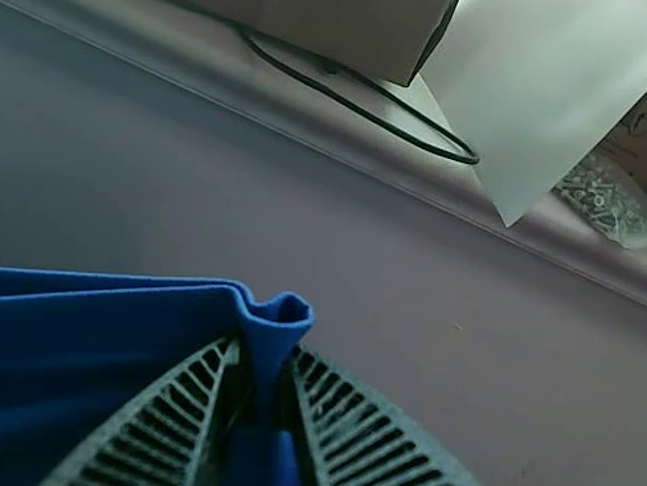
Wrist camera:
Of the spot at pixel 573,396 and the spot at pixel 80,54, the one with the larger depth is the spot at pixel 573,396.
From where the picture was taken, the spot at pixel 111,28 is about 30.9 centimeters away.
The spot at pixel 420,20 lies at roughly 35.7 centimeters from the camera.
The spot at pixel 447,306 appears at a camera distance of 40.2 centimeters.
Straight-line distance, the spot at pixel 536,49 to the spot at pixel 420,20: 6.7 centimeters.
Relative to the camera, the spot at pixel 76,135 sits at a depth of 35.9 centimeters.
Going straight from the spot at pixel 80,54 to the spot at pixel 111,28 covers 2.9 centimeters.
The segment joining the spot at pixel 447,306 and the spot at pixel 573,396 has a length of 12.0 centimeters.
